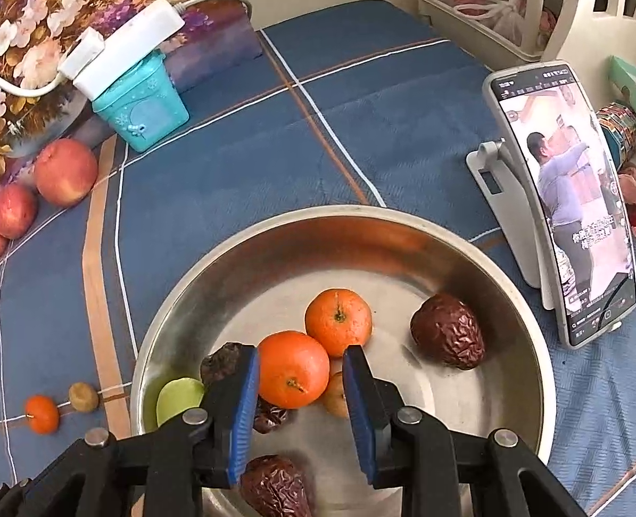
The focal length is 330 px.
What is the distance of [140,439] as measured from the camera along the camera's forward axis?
0.065m

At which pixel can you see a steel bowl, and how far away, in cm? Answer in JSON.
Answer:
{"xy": [354, 213], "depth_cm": 17.8}

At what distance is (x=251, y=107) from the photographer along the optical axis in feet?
0.915

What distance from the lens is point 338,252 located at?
0.190m

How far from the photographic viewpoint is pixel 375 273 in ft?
0.616

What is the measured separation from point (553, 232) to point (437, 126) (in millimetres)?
131

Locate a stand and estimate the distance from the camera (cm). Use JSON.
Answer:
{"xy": [514, 227], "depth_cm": 18.4}

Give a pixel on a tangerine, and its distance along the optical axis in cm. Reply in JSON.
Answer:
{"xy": [292, 369], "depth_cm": 13.8}

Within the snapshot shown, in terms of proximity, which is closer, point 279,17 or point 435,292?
point 435,292

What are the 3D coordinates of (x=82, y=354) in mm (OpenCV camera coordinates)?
(-190, 77, 207)

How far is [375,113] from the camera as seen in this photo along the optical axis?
246 mm

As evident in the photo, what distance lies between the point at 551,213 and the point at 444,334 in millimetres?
86

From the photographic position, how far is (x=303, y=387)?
137mm

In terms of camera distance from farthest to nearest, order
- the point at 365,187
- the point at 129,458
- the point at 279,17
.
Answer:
the point at 279,17 > the point at 365,187 > the point at 129,458

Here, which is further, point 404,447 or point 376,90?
point 376,90

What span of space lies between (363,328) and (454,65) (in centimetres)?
27.2

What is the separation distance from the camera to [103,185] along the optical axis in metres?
0.281

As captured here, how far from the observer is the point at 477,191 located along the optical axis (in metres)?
0.202

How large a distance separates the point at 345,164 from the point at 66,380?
0.286m

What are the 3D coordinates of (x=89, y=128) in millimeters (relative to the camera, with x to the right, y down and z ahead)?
(-276, -164, 305)
